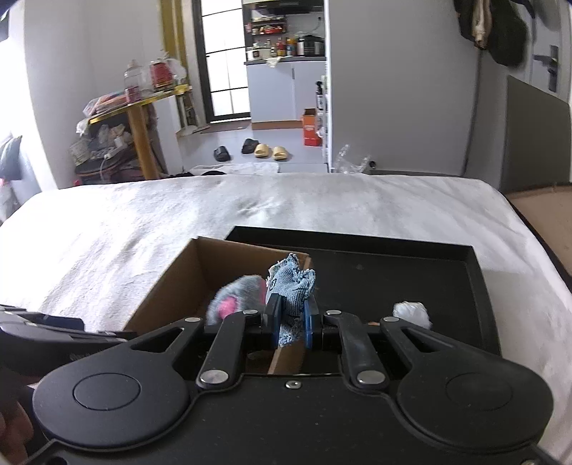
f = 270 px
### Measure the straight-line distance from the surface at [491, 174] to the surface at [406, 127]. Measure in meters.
0.544m

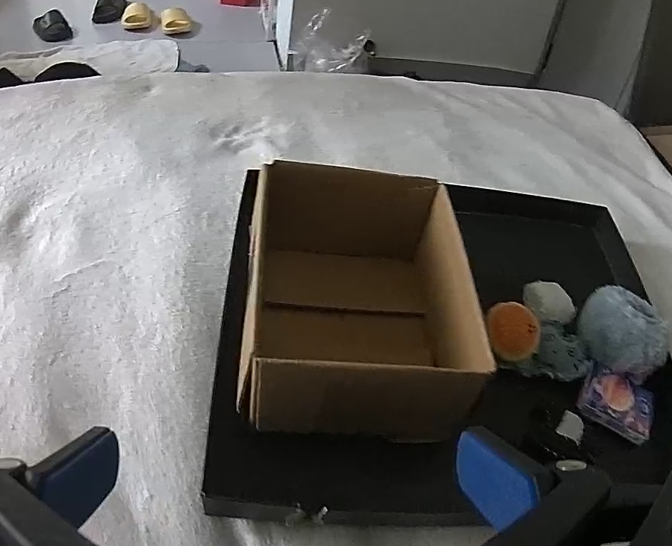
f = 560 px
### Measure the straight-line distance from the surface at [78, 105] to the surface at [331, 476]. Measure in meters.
0.545m

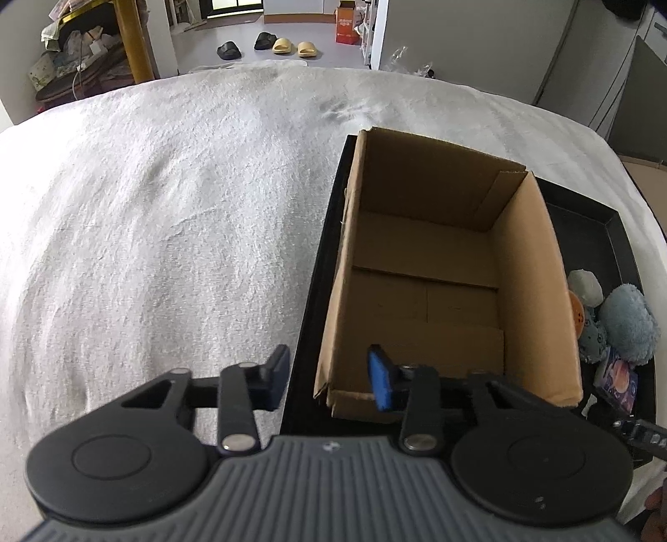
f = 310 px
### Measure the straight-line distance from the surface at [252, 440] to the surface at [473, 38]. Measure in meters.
1.550m

